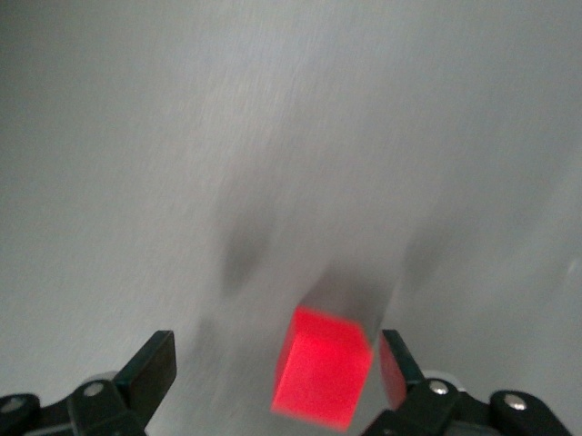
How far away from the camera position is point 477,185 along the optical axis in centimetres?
17.6

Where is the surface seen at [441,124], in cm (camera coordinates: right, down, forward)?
(7.4, -4.7, 17.4)

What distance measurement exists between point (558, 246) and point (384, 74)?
0.125 metres

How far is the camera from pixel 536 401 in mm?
94

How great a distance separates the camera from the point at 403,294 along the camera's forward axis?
7.07 inches

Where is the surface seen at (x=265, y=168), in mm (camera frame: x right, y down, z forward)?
(-14, -25, 176)

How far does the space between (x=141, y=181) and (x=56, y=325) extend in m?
0.087

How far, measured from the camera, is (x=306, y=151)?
0.175 metres

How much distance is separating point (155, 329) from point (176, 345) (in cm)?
1.4

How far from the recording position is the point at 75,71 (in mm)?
172

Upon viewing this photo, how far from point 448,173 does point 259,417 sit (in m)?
0.159

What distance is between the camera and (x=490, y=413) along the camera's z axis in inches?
3.84

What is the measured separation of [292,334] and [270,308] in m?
0.033

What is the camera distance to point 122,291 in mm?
179

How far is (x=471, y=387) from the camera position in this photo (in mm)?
183

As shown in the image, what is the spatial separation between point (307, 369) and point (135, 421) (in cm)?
7.0

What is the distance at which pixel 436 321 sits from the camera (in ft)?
0.592

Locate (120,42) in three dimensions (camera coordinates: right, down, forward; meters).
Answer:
(-0.085, -0.087, 0.171)
